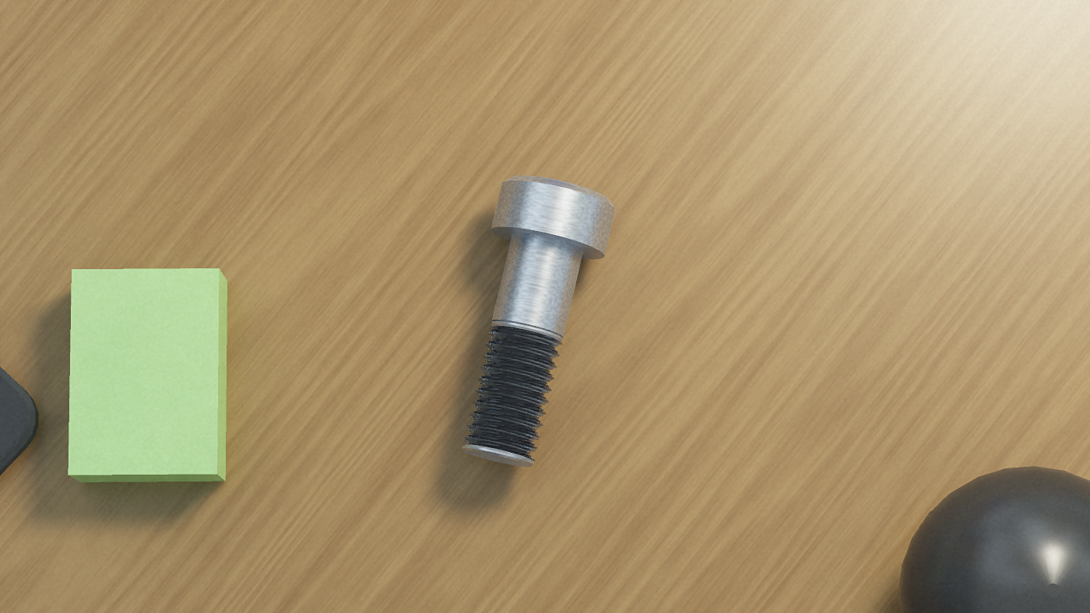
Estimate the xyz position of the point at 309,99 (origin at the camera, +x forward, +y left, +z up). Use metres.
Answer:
(0.809, 0.064, 0.056)

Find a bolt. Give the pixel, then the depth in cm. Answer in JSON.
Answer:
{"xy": [532, 306], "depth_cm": 77.5}

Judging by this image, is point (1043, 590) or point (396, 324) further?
point (396, 324)

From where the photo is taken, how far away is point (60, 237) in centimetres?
80.3

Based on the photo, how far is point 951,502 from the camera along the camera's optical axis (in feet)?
2.456

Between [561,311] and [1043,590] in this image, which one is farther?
[561,311]

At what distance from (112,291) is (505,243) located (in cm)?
10.6

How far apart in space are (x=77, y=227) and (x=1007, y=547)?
26.4 centimetres

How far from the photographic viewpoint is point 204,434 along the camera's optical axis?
77.4cm

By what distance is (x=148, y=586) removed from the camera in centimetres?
78.9

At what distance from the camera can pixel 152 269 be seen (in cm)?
78.0

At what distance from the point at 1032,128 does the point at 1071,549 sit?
5.33 inches

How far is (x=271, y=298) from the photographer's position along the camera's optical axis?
0.800m

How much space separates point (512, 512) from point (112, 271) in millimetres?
124

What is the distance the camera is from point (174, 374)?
776 mm

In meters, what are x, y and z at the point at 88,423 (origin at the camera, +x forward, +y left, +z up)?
(0.774, 0.119, -0.031)

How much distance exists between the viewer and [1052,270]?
0.802 metres
